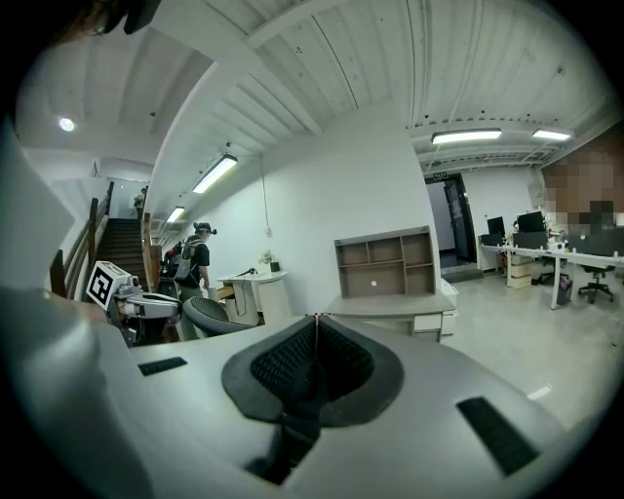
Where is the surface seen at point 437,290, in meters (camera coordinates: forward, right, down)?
(1.123, 1.166, 0.427)

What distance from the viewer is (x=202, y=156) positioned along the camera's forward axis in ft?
6.042

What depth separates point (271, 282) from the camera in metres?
1.538

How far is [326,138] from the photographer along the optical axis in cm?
165.3

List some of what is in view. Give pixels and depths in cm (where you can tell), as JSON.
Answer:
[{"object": "backrest", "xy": [211, 315]}, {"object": "desk", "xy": [390, 304], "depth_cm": 115.0}]

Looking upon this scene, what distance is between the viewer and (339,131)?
61.70 inches

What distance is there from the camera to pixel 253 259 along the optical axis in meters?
2.285

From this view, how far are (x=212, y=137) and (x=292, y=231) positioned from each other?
1804mm

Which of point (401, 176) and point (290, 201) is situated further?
point (290, 201)

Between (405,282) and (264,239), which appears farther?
(264,239)

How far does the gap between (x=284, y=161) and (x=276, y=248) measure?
128.2cm

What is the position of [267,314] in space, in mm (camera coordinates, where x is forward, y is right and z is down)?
(1523, -520, 768)

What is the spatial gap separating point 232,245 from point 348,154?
2426 mm

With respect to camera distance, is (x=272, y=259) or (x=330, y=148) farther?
(x=272, y=259)

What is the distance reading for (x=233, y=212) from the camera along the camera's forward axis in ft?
8.339

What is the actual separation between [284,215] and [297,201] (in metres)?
0.283

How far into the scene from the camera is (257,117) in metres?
1.460

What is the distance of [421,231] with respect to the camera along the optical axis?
116.6 cm
